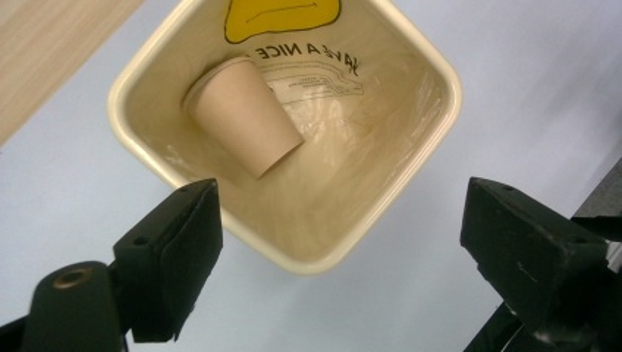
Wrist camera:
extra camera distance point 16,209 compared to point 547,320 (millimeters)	218
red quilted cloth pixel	Not in view
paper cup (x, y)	245,116
